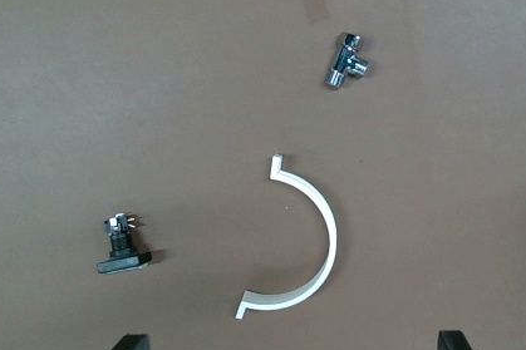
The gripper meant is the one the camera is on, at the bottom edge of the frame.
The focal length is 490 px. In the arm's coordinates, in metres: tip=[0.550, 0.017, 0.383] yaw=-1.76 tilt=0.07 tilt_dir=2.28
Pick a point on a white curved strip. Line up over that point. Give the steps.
White curved strip: pixel (255, 301)
Spot straight below the gripper: (332, 167)
Gap right in the image ~ -0.090 m
Gap up in the image ~ -0.150 m
Image right, in the arm's axes = (cos(yaw), sin(yaw)) = (cos(-1.76), sin(-1.76)) = (-0.188, -0.982)
Image up, in the arm's axes = (-sin(yaw), cos(yaw)) = (0.982, -0.188)
Move = gap right * image right + gap up * image up = -0.090 * (-0.188, -0.982) + (-0.150) * (0.982, -0.188) = (-0.130, 0.117) m
Target = tip + move = (0.550, 0.017) + (-0.130, 0.117) = (0.420, 0.134) m
Distance to move = sqrt((-0.130)**2 + 0.117**2) = 0.175 m
Already lined up (within 0.02 m)? 0.175 >= 0.02, so no
